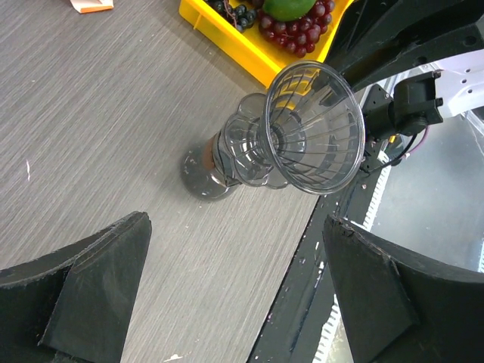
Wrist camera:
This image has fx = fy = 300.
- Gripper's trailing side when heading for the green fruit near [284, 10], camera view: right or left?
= left
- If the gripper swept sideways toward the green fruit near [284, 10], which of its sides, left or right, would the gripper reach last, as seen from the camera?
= right
